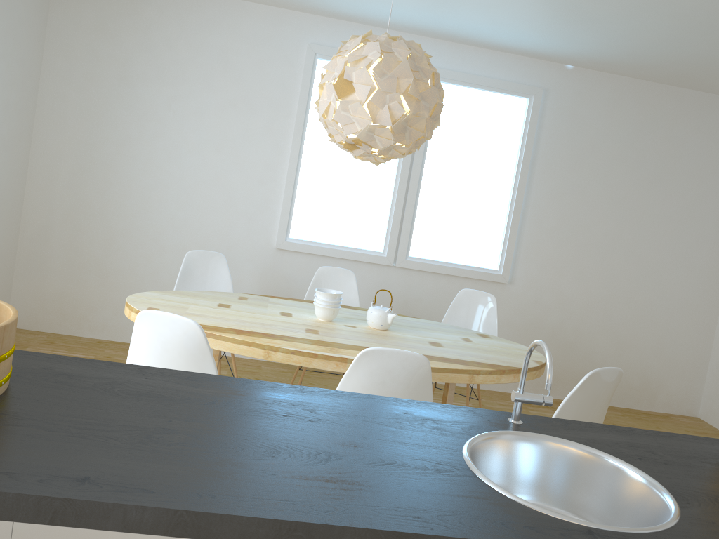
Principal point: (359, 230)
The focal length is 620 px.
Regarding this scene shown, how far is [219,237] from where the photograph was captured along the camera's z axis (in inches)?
188

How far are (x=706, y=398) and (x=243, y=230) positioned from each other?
13.5 feet

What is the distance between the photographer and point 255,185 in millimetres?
4776

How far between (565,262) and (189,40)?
3.43m

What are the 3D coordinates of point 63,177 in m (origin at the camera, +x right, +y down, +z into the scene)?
(-2.20, -0.39, 4.62)

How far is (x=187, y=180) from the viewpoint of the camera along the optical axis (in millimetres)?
4717

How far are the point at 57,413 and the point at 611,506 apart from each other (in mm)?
1118

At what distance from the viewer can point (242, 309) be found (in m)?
3.25

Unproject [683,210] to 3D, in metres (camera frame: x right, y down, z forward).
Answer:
(2.70, -0.17, 5.17)

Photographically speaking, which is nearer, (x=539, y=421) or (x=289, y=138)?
(x=539, y=421)

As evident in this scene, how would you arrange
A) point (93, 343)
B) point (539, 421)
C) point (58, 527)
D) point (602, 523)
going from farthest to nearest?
point (93, 343), point (539, 421), point (602, 523), point (58, 527)

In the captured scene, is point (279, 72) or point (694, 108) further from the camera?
point (694, 108)

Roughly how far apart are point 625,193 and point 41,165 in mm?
4568

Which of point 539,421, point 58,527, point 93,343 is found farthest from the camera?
point 93,343

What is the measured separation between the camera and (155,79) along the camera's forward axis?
183 inches

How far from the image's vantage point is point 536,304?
16.7 feet

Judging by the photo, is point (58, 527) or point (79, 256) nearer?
point (58, 527)

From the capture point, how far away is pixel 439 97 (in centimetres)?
302

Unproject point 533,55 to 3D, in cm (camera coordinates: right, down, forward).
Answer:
(136, -136, 486)

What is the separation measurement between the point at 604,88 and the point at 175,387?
15.2ft

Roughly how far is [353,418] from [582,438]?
55cm

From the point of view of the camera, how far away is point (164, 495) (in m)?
0.90

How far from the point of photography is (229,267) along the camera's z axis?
15.8 ft
